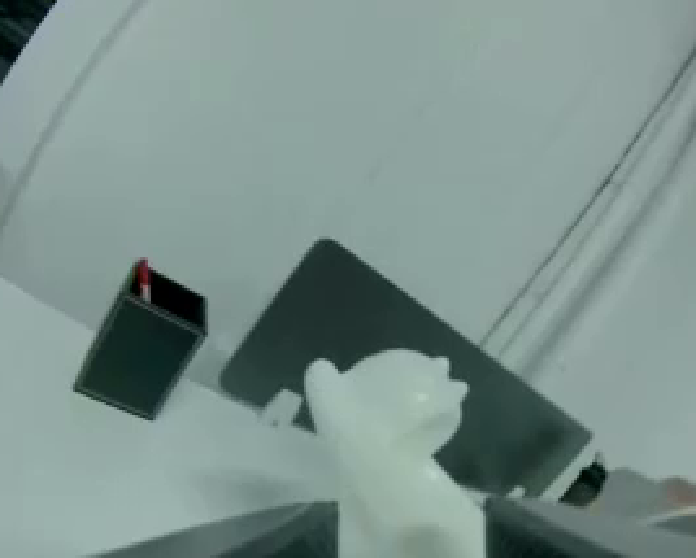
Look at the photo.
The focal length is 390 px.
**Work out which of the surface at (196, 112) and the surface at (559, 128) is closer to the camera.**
the surface at (196, 112)

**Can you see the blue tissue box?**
no

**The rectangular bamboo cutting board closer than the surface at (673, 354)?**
I can't find the rectangular bamboo cutting board in this picture.

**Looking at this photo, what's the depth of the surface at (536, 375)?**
962 mm

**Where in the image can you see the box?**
(141, 349)

